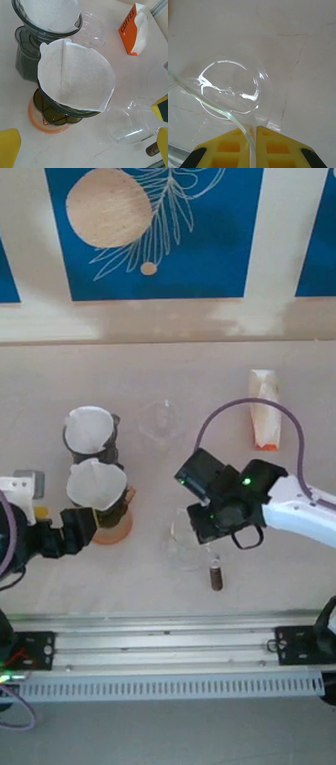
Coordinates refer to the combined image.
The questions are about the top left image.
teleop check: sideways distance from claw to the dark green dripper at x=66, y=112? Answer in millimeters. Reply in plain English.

Centering the tool tip on the dark green dripper at x=66, y=112 calls for a sideways translation of 24 mm left.

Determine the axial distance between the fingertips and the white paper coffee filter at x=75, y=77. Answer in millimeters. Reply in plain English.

Only counting the approach direction, the white paper coffee filter at x=75, y=77 is forward of the fingertip plane by 130 mm.

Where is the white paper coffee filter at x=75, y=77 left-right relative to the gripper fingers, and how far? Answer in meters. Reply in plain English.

With respect to the gripper tips, the lateral displacement of the white paper coffee filter at x=75, y=77 is 0.019 m left.

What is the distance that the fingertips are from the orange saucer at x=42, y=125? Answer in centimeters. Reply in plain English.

The distance separating the orange saucer at x=42, y=125 from the fingertips is 22.0 cm.

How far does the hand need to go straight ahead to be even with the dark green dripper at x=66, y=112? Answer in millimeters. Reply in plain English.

Ignoring sideways offset, the dark green dripper at x=66, y=112 is ahead of the fingertips along the gripper's axis by 55 mm.

